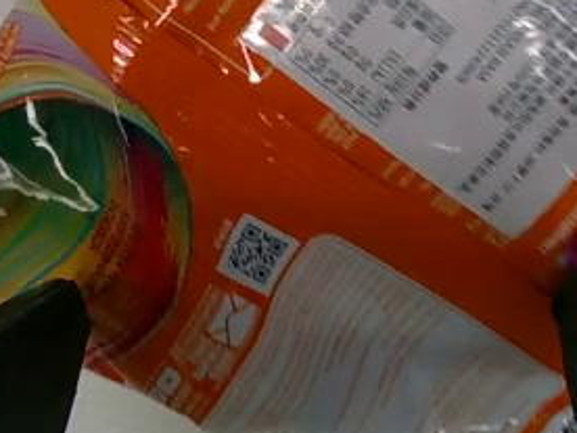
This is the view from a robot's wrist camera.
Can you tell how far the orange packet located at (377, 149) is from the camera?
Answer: Estimated at 13.8 cm.
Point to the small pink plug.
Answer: I can't spot any small pink plug.
